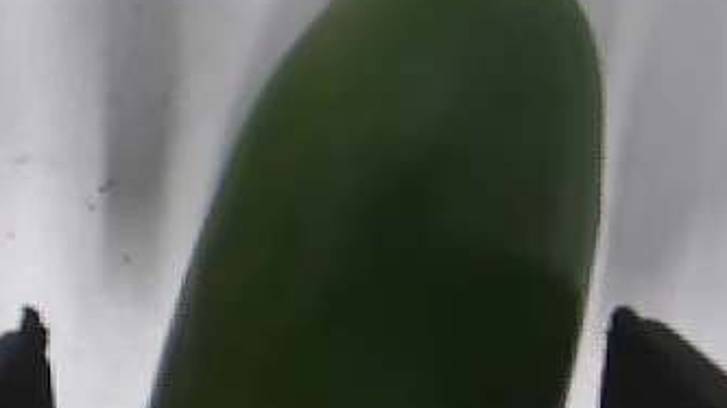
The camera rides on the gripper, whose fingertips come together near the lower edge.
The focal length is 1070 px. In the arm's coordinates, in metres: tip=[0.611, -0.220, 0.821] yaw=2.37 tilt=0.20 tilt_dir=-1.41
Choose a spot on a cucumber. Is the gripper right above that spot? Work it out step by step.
Cucumber: pixel (363, 389)
Going straight down, the gripper lands at: (324, 398)
Error right in the picture ~ 0.005 m
Error up in the picture ~ 0.003 m
Picture right, in the arm's axes = (cos(yaw), sin(yaw)) = (cos(2.37), sin(2.37)) = (-0.717, 0.697)
Picture up, in the arm's axes = (-sin(yaw), cos(yaw)) = (-0.697, -0.717)
Move = error right * picture right + error up * picture up = 0.005 * (-0.717, 0.697) + 0.003 * (-0.697, -0.717) = (-0.006, 0.001) m
Goal = tip + move = (0.611, -0.220) + (-0.006, 0.001) = (0.605, -0.219) m
Distance to move = sqrt((-0.006)**2 + 0.001**2) = 0.006 m
Lined up (within 0.02 m)? 0.006 < 0.02, so yes
